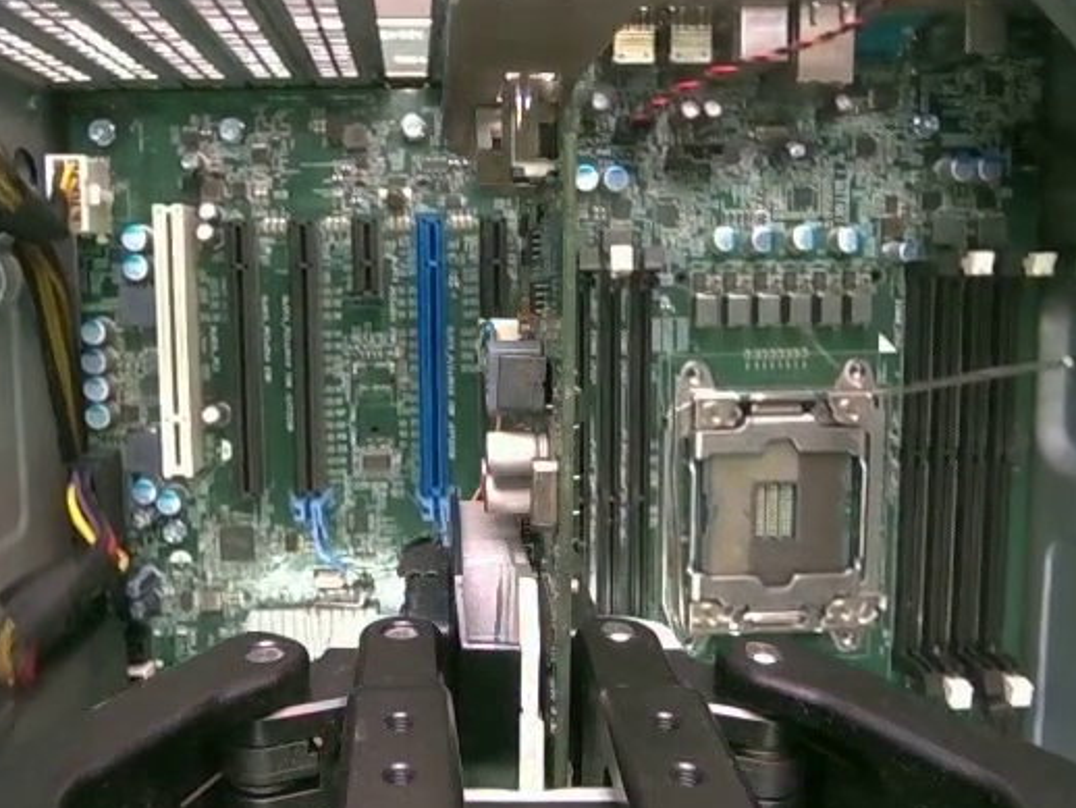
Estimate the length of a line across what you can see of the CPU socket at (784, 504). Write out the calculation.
Real size ≈ 7.5 cm
Edges: (667, 504), (883, 504)
Apparent size = 883 - 667 = 216 px
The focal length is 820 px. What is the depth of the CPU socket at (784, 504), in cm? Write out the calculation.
Depth = focal length · real size / apparent size = 820 · 7.5 / 216 = 28.5 cm
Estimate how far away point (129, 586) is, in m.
0.263
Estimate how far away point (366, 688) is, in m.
0.092
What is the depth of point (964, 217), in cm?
27.1
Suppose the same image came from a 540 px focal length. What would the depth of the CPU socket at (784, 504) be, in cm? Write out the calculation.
Depth = focal length · real size / apparent size = 540 · 7.5 / 216 = 18.8 cm
